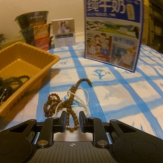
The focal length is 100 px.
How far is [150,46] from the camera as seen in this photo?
3.635 feet

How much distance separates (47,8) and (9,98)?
114.3 cm

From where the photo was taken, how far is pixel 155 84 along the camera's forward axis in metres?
0.28

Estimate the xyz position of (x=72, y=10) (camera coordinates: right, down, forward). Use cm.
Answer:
(-8.4, -81.9, 95.0)

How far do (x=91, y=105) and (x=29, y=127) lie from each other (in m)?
0.16

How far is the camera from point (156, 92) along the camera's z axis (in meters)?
0.25

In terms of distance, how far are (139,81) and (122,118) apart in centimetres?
17.4

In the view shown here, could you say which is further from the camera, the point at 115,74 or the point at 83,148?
the point at 115,74

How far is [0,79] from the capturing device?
21.0cm

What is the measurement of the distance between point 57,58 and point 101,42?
7.07 inches

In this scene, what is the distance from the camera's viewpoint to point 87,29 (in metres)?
0.37

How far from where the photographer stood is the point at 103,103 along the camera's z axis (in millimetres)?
218

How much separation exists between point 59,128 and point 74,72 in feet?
0.86

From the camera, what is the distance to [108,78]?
11.92 inches

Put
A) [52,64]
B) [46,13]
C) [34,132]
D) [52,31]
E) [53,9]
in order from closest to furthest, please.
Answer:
[34,132] < [52,64] < [46,13] < [52,31] < [53,9]

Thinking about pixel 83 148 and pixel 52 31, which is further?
pixel 52 31

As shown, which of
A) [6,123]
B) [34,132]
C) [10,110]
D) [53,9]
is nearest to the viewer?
[34,132]

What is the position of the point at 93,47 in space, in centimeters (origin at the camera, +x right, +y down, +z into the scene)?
(5.0, -13.6, 39.3)

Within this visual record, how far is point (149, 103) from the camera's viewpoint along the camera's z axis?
21.3 cm

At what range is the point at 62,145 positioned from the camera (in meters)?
0.05

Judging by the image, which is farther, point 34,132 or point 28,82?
point 28,82

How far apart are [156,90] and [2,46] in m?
1.08

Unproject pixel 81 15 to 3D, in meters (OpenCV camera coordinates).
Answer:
(0.019, -0.771, 1.003)
